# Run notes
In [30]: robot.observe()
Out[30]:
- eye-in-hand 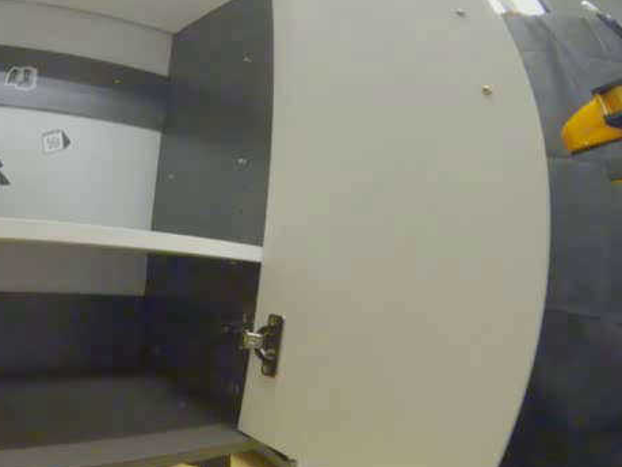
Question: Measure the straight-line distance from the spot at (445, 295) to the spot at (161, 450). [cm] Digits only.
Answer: 28.6

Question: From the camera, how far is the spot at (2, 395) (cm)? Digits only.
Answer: 35.5

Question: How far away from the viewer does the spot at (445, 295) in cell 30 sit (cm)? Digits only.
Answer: 30.3

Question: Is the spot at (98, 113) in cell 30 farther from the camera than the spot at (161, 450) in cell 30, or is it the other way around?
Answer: spot at (98, 113) in cell 30

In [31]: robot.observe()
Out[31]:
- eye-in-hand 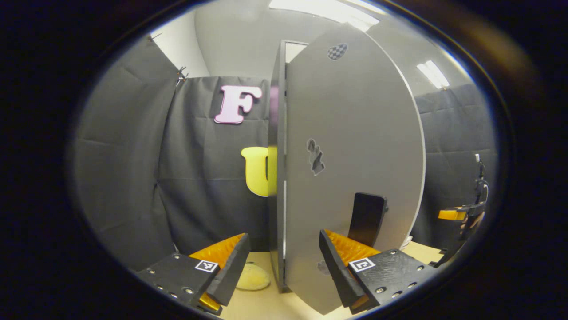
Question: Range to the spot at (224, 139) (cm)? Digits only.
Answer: 77.0

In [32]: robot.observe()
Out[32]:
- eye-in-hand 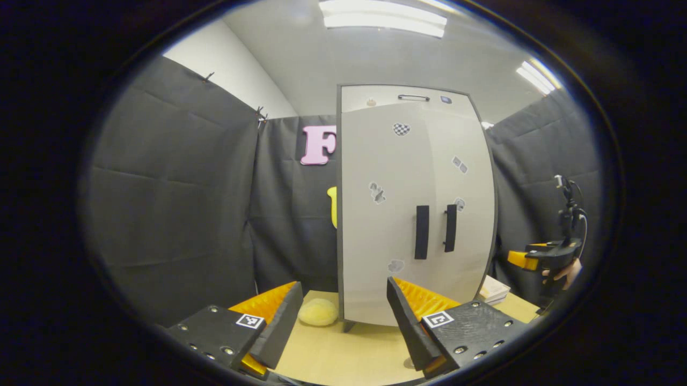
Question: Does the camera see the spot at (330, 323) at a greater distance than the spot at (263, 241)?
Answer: no

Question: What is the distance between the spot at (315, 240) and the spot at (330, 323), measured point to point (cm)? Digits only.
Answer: 55.7

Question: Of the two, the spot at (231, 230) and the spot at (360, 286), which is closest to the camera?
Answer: spot at (360, 286)

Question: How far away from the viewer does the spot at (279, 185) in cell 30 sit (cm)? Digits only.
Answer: 43.7

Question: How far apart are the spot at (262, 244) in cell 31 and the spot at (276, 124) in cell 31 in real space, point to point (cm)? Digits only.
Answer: 80.0

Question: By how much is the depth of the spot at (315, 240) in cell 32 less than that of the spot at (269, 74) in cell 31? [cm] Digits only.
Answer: 112.8

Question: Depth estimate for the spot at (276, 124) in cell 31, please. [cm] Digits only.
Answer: 32.0

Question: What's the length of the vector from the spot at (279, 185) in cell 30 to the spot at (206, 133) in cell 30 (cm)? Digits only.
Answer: 18.5

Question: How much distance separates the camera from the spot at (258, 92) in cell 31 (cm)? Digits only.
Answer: 87.4

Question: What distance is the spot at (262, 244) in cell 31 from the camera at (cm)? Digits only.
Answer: 73.9

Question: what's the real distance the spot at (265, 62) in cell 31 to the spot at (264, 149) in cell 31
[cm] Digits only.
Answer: 201.9

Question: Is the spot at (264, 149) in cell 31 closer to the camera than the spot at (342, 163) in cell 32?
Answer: no

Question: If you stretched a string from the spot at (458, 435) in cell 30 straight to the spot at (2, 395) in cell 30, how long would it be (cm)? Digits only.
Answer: 46.3

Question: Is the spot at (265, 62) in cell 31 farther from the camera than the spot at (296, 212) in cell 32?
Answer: yes

